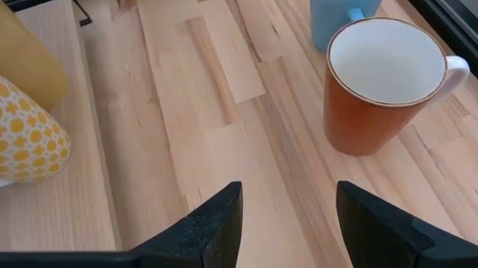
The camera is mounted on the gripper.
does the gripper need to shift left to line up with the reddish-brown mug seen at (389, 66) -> nope
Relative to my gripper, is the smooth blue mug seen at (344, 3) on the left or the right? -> right
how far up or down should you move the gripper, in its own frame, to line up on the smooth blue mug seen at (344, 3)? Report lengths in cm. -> up 8.9 centimeters
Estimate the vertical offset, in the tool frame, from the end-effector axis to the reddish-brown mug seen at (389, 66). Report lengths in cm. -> up 3.3 centimeters
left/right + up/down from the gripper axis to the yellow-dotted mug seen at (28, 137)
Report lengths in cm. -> left 21.9 centimeters; down 2.5 centimeters
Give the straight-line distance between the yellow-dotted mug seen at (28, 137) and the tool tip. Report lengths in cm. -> roughly 25.7 centimeters
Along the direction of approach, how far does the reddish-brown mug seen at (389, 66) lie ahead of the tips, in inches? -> roughly 5.6 inches
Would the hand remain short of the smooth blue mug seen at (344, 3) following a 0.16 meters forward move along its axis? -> yep
